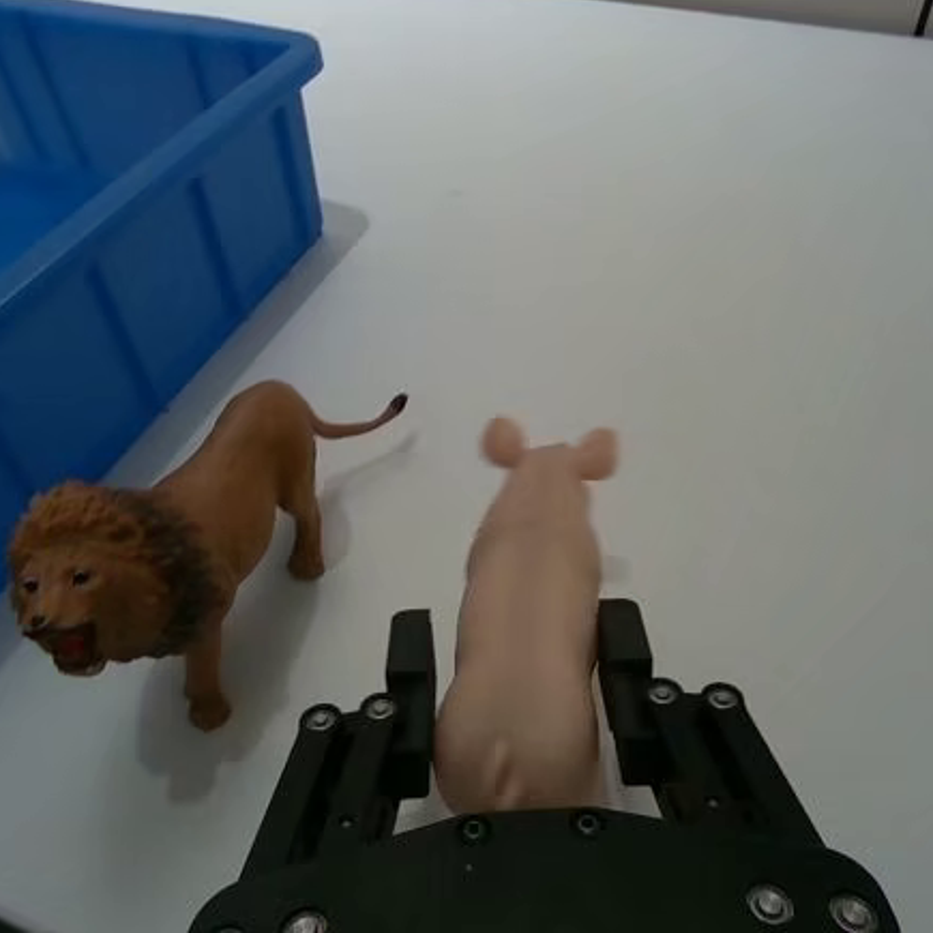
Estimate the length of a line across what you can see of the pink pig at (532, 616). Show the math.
Real size: about 2.6 cm
Edge pixels: (460, 613), (595, 619)
Size in pixels = sqrt((595 - 460)^2 + (619 - 613)^2) = 135 px
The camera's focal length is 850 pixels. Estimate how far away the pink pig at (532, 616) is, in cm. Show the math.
Distance from the camera = focal length * real size / size in pixels = 850 * 2.6 / 135 = 16.4 cm
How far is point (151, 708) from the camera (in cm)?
19.6
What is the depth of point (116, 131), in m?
0.338
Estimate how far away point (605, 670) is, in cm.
15.4
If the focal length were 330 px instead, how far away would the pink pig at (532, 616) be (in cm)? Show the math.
Distance from the camera = focal length * real size / size in pixels = 330 * 2.6 / 135 = 6.4 cm
